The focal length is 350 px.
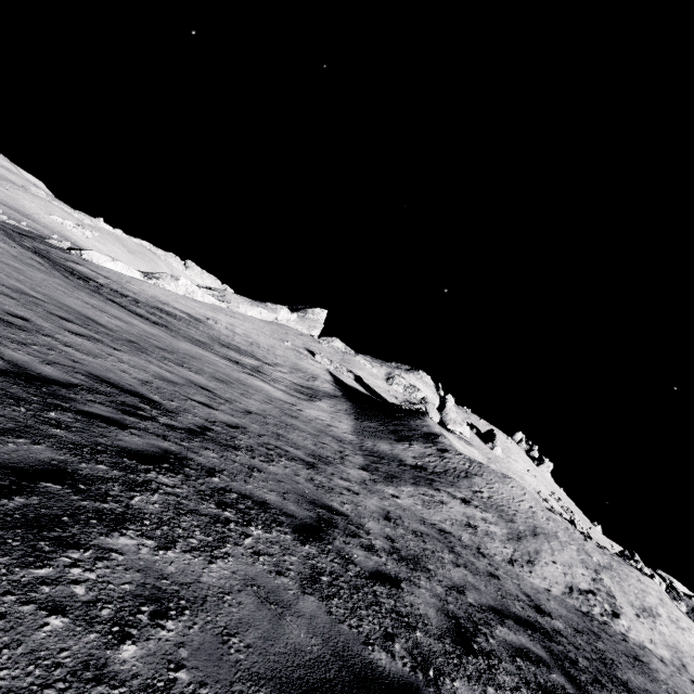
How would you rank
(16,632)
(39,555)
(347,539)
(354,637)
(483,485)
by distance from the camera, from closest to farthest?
(16,632), (39,555), (354,637), (347,539), (483,485)

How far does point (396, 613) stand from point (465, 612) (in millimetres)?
2070

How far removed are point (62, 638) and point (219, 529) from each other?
1.77 metres

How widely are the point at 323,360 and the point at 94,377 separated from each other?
110 feet

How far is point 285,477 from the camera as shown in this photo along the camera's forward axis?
21.7ft

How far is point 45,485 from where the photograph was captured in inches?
96.8

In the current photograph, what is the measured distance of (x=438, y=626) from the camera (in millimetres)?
3973

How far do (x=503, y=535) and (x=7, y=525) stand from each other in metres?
15.0

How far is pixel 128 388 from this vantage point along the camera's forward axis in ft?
20.7

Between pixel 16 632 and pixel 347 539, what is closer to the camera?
pixel 16 632

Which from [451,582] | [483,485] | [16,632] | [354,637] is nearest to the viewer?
[16,632]

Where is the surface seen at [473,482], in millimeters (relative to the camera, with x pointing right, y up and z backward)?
(6371, -6809, -17500)

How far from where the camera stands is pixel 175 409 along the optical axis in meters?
6.73

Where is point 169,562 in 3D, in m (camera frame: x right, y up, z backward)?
(-1.23, -1.49, -2.40)

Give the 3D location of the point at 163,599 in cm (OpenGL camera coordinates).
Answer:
(-109, -149, -206)

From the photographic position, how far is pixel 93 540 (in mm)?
2188

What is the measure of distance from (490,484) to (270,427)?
13552 mm

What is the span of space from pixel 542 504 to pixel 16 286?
24853mm

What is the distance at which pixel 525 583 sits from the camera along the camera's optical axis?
9852 millimetres

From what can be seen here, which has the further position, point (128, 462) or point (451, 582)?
point (451, 582)

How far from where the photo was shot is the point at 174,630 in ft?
6.19

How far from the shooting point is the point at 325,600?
311 cm
